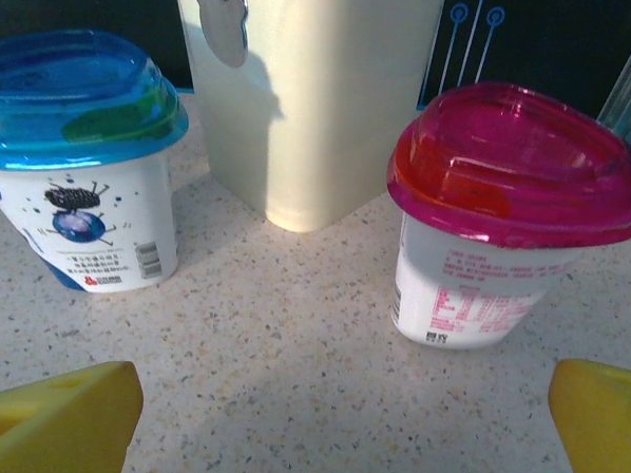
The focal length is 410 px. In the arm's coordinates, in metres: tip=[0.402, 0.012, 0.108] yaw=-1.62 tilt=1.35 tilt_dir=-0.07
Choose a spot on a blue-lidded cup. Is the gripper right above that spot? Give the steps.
Blue-lidded cup: pixel (83, 163)
Spot straight below the gripper: below the picture
Error right in the picture: about -0.097 m
Error up in the picture: about 0.086 m
Picture right, in the arm's axes = (cos(yaw), sin(yaw)) = (cos(-1.62), sin(-1.62)) = (-0.049, -0.999)
Picture up, in the arm's axes = (-sin(yaw), cos(yaw)) = (0.999, -0.049)
Move = error right * picture right + error up * picture up = -0.097 * (-0.049, -0.999) + 0.086 * (0.999, -0.049) = (0.091, 0.093) m
Goal = tip + move = (0.402, 0.012) + (0.091, 0.093) = (0.493, 0.105) m
Length of the move = sqrt(0.091^2 + 0.093^2) = 0.130 m
Lined up (within 0.02 m)? 0.130 >= 0.02, so no
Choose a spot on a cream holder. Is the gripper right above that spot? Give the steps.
Cream holder: pixel (316, 79)
Spot straight below the gripper: below the picture
Error right in the picture: about -0.014 m
Error up in the picture: about 0.157 m
Picture right, in the arm's axes = (cos(yaw), sin(yaw)) = (cos(-1.62), sin(-1.62)) = (-0.049, -0.999)
Picture up, in the arm's axes = (-sin(yaw), cos(yaw)) = (0.999, -0.049)
Move = error right * picture right + error up * picture up = -0.014 * (-0.049, -0.999) + 0.157 * (0.999, -0.049) = (0.158, 0.006) m
Goal = tip + move = (0.402, 0.012) + (0.158, 0.006) = (0.560, 0.018) m
Length of the move = sqrt(0.158^2 + 0.006^2) = 0.158 m
Lined up (within 0.02 m)? 0.158 >= 0.02, so no
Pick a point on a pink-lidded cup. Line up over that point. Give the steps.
Pink-lidded cup: pixel (511, 215)
Spot straight below the gripper: below the picture
Error right in the picture: about 0.059 m
Error up in the picture: about 0.064 m
Picture right, in the arm's axes = (cos(yaw), sin(yaw)) = (cos(-1.62), sin(-1.62)) = (-0.049, -0.999)
Picture up, in the arm's axes = (-sin(yaw), cos(yaw)) = (0.999, -0.049)
Move = error right * picture right + error up * picture up = 0.059 * (-0.049, -0.999) + 0.064 * (0.999, -0.049) = (0.061, -0.062) m
Goal = tip + move = (0.402, 0.012) + (0.061, -0.062) = (0.463, -0.050) m
Length of the move = sqrt(0.061^2 + (-0.062)^2) = 0.087 m
Lined up before the move (within 0.02 m)? 0.087 >= 0.02, so no
